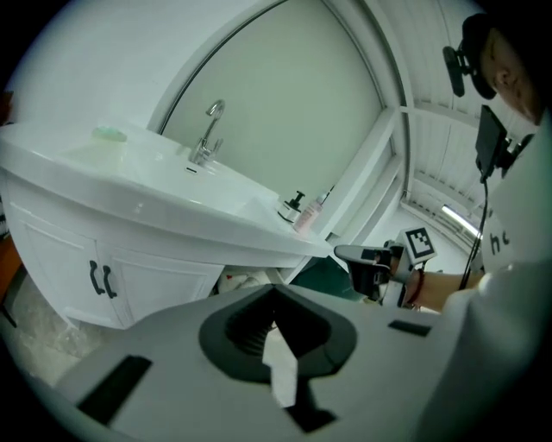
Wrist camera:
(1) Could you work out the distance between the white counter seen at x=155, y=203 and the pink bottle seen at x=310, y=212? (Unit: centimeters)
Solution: Roughly 44.4 cm
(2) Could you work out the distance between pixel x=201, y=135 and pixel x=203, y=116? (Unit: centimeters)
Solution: Roughly 11.1 cm
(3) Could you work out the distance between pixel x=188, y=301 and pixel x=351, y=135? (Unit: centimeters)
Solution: Roughly 180.8 cm
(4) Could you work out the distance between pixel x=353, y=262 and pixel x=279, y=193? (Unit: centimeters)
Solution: Roughly 97.0 cm
